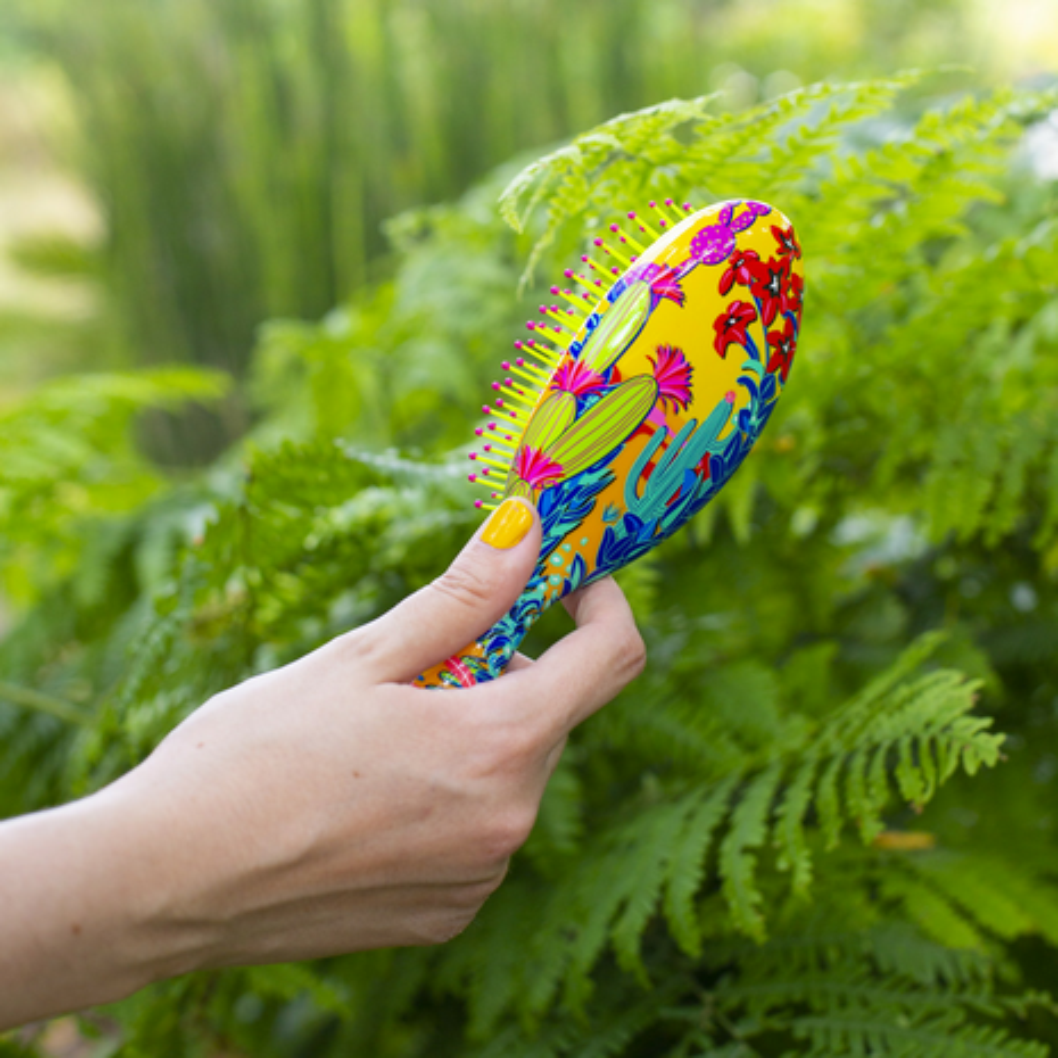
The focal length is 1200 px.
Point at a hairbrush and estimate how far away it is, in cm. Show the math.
Location: (633, 399)
Edges: (451, 685), (761, 203)
Span in the image = sqrt((761 - 451)**2 + (685 - 203)**2) = 573 px
Actual span ~ 16.5 cm
Distance from the camera = focal length * actual span / span in the image = 1200 * 16.5 / 573 = 34.6 cm
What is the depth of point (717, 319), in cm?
34.1
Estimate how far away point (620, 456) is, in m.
0.345
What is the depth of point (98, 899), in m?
0.274
